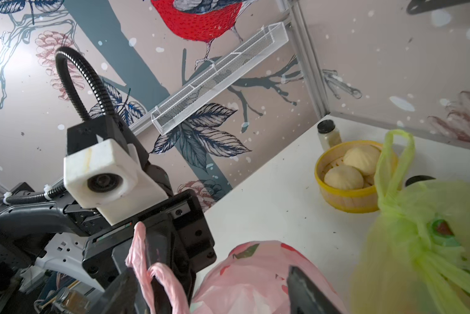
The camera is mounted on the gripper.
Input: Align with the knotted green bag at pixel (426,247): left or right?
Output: Right
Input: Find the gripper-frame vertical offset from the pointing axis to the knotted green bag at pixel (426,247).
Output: 0.093 metres down
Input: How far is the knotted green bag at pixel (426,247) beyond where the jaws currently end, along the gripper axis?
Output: Approximately 0.100 metres
